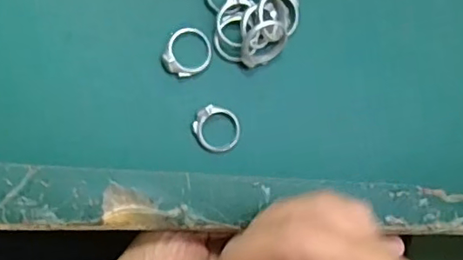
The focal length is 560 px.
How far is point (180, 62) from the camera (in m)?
0.251
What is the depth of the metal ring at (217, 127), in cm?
25.5
